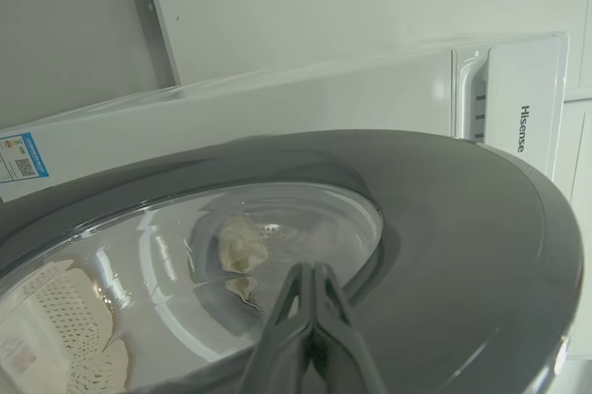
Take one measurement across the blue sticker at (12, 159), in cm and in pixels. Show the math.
True span ≈ 6.3 cm
Edge pixels: (8, 136), (16, 180)
Span in the image = sqrt((16 - 8)^2 + (180 - 136)^2) = 45 px
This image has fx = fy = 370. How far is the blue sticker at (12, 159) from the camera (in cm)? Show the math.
Distance from the camera = focal length * true span / span in the image = 370 * 6.3 / 45 = 51.8 cm
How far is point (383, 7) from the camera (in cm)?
83.6
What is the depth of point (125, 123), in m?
0.484
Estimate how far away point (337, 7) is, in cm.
85.3
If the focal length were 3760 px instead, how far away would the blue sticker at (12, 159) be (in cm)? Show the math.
Distance from the camera = focal length * true span / span in the image = 3760 * 6.3 / 45 = 526.4 cm
